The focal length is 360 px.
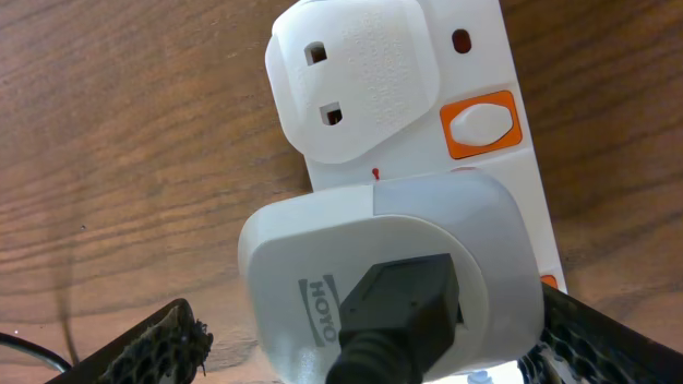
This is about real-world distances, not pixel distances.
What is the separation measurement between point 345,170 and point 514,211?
48 mm

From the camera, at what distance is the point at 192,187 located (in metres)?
0.152

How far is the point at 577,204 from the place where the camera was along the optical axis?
0.374 ft

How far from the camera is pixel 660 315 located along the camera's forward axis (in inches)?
4.43

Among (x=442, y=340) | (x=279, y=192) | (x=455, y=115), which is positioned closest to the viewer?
(x=442, y=340)

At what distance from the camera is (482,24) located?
0.312ft

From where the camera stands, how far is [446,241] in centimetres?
7.0

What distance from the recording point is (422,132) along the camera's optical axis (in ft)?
0.321

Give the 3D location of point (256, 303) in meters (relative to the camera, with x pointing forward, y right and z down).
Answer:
(0.084, -0.020, 0.027)

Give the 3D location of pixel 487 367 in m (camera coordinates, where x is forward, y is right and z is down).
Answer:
(0.077, 0.032, 0.038)

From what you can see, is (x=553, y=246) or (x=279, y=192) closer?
(x=553, y=246)

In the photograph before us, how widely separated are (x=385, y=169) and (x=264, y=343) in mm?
56

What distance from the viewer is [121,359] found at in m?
0.064

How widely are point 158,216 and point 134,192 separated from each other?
0.016 metres

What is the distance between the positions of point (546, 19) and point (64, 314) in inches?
9.92

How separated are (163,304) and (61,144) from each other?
0.092 m

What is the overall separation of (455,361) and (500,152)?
0.056m

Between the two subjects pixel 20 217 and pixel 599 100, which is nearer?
pixel 599 100

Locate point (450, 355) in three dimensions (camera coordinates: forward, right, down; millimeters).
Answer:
(73, 22, 34)

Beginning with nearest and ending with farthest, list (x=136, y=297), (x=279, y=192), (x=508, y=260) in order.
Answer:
1. (x=508, y=260)
2. (x=279, y=192)
3. (x=136, y=297)

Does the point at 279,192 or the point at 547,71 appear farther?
the point at 279,192

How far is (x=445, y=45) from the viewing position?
9.5cm

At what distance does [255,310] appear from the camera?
85 millimetres
